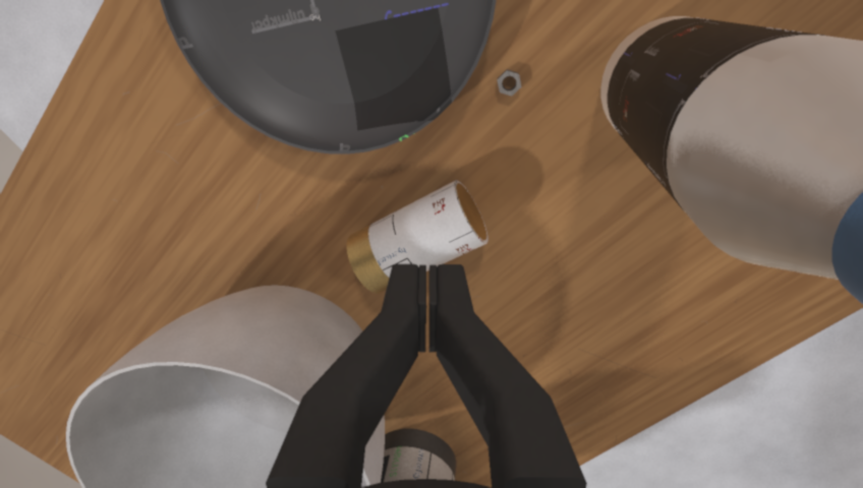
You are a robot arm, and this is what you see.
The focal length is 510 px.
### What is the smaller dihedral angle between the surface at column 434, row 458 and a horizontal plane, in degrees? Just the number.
89

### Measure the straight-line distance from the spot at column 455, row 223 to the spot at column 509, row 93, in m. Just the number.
0.062

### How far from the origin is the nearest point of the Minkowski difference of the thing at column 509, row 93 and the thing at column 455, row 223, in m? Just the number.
0.044

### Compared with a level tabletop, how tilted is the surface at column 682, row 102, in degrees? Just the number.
89

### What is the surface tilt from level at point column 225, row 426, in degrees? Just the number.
71

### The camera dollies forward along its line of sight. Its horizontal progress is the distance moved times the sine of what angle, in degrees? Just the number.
27

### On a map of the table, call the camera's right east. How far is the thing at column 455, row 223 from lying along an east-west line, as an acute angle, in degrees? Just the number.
31

